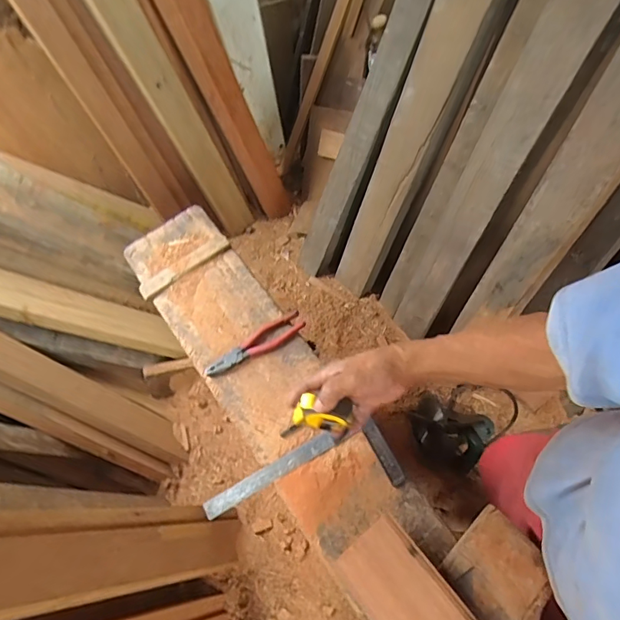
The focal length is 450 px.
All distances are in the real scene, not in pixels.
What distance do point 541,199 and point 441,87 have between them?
13.99 inches

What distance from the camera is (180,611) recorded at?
865 mm

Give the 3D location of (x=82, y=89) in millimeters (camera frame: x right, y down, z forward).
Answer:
(-529, -522, 1139)

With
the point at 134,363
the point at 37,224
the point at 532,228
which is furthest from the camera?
the point at 134,363

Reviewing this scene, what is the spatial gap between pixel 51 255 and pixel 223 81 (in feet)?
2.071

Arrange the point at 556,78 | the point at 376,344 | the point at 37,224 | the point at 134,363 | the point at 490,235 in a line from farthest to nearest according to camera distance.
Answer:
the point at 376,344, the point at 134,363, the point at 37,224, the point at 490,235, the point at 556,78

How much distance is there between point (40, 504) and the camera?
2.773 ft

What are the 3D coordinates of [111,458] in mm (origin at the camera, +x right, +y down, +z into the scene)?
(-440, 337, 1084)

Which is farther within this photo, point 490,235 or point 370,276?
point 370,276

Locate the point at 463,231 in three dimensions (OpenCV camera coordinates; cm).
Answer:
(37.1, -18.9, 104.5)

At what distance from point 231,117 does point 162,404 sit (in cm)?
83.6

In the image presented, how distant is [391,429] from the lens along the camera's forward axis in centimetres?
125.6

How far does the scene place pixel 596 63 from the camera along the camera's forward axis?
753 millimetres

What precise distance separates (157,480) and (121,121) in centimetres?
90.2

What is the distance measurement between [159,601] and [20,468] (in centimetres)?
37.9

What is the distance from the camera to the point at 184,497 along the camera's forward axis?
1133 millimetres

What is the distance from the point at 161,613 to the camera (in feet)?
2.737

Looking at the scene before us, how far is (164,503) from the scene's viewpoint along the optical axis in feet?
3.707

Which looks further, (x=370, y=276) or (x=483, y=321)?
(x=370, y=276)

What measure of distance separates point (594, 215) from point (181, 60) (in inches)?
41.53

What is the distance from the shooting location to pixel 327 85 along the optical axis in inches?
59.68

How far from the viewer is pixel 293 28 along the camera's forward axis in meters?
1.588

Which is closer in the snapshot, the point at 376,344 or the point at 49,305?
the point at 49,305
